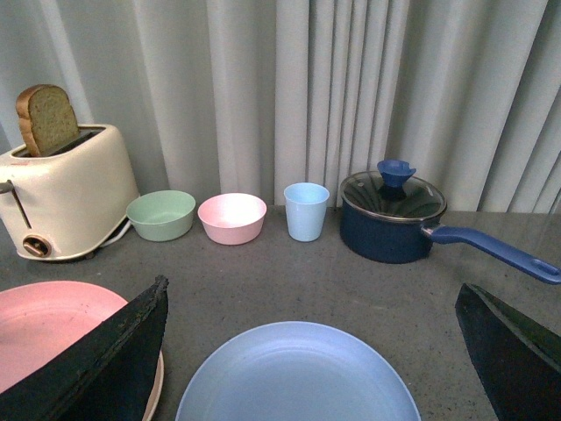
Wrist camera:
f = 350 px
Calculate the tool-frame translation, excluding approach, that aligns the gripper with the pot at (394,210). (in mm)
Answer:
You'd move 160 mm right and 184 mm down.
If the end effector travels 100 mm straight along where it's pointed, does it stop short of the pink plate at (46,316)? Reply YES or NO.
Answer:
YES.
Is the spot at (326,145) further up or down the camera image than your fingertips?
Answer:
The spot at (326,145) is further up in the camera image.
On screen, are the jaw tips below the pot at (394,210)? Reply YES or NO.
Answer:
YES.
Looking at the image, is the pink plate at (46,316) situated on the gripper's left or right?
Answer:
Left, I think.
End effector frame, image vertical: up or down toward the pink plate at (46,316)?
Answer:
Looks like down.
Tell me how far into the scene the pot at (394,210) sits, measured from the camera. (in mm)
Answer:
Somewhere near 519 mm.
